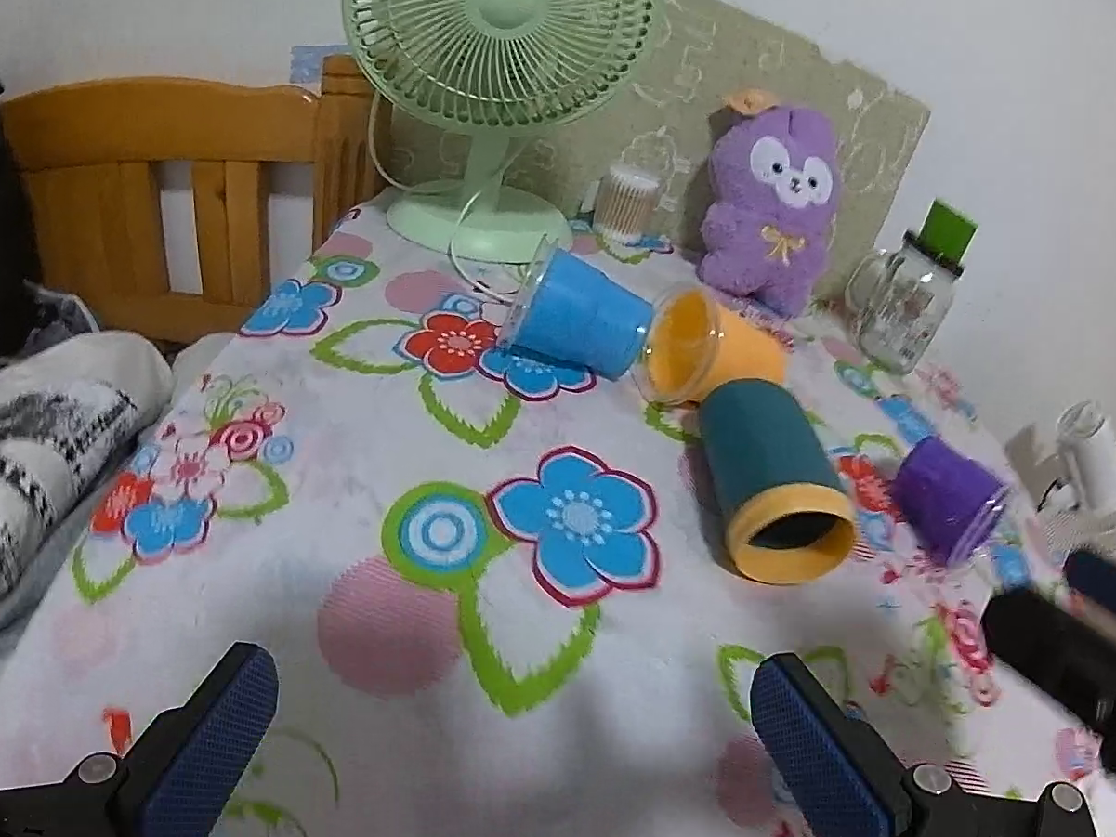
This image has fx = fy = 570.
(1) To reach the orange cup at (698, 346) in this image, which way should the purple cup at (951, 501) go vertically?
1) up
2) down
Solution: 1) up
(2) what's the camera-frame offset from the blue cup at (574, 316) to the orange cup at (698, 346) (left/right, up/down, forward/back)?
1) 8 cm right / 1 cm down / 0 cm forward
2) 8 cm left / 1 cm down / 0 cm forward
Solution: 1) 8 cm right / 1 cm down / 0 cm forward
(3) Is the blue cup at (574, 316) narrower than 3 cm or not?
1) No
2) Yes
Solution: 1) No
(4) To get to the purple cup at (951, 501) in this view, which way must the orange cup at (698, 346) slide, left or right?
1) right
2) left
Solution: 1) right
